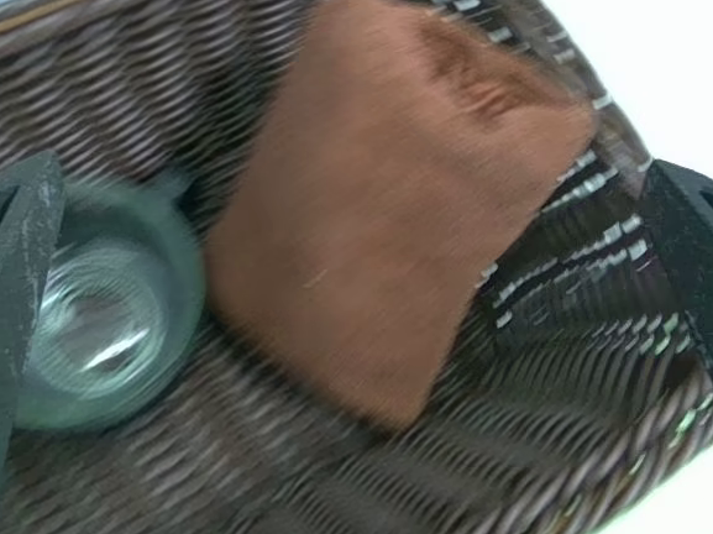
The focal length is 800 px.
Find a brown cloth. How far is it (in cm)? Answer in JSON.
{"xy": [423, 136], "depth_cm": 23.2}
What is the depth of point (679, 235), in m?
0.112
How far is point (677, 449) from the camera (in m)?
0.204
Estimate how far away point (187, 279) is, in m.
0.269
